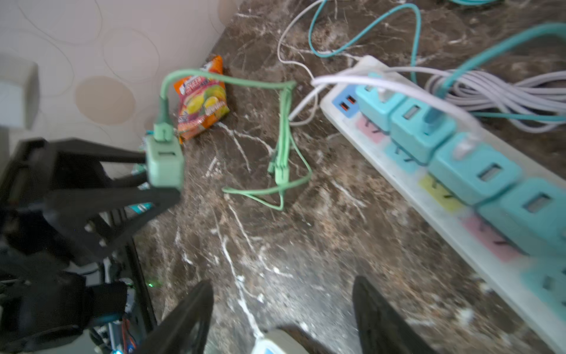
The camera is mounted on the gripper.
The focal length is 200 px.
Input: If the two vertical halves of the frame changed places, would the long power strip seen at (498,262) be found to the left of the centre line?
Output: yes
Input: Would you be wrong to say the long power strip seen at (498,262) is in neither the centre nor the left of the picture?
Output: no
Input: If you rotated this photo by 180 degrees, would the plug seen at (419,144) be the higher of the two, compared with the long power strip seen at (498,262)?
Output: no
